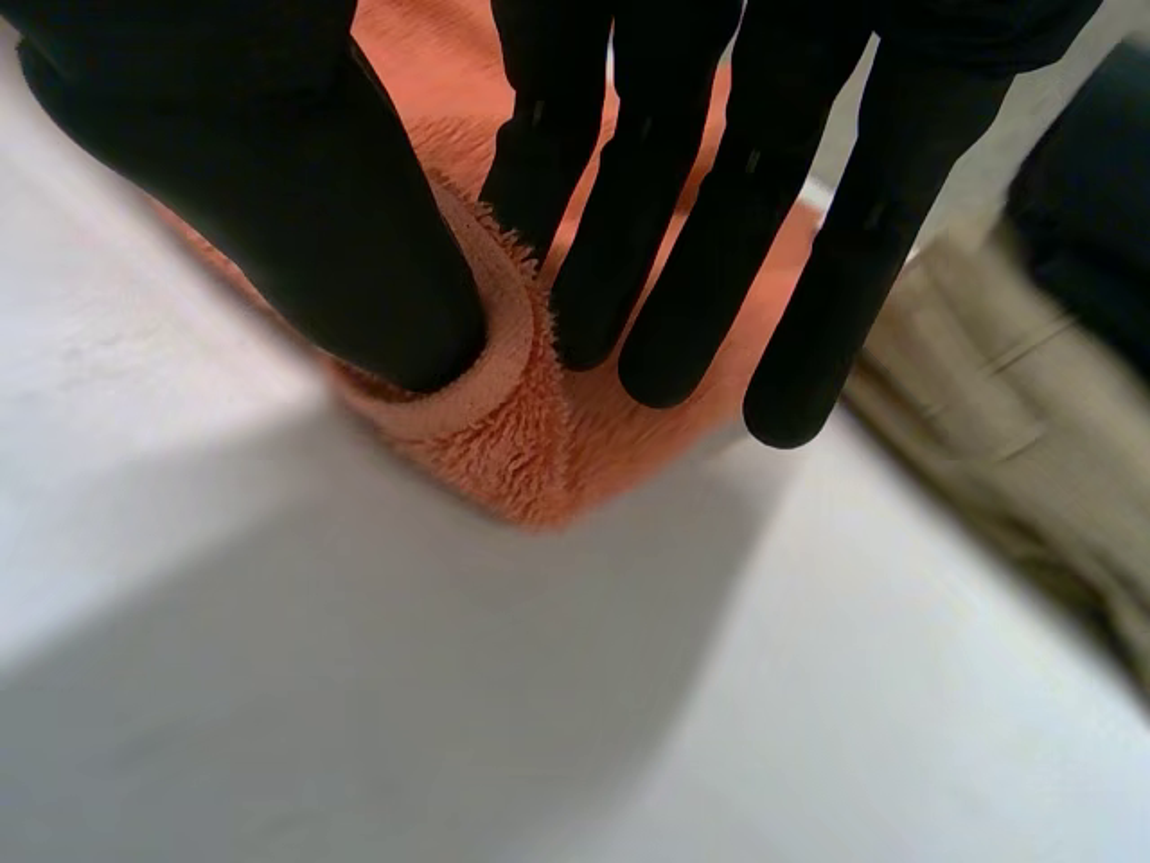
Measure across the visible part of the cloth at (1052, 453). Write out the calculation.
Physical size ≈ 6.0 cm
Edge pixels: (980, 529), (1130, 372)
Apparent size = √((1130 − 980)² + (529 − 372)²) = 217 px
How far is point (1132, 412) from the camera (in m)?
0.163
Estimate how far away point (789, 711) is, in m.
0.127
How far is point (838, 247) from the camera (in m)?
0.121
